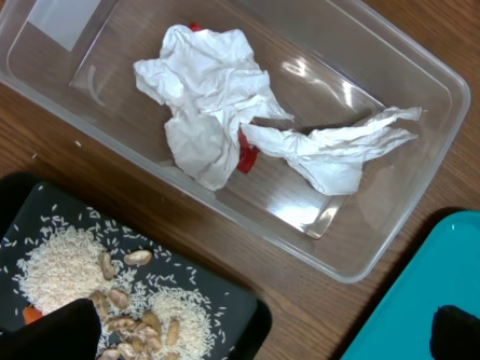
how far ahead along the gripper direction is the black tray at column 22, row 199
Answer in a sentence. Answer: Counting only the direction the gripper points, the black tray at column 22, row 199 is ahead of the jaw tips by 0.219 m.
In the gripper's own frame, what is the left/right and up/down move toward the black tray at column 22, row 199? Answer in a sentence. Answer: Aligning the claw with the black tray at column 22, row 199 in the gripper's frame takes 0.230 m left and 0.075 m down.
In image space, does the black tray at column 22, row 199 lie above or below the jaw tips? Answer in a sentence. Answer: In the image, the black tray at column 22, row 199 is above the jaw tips.
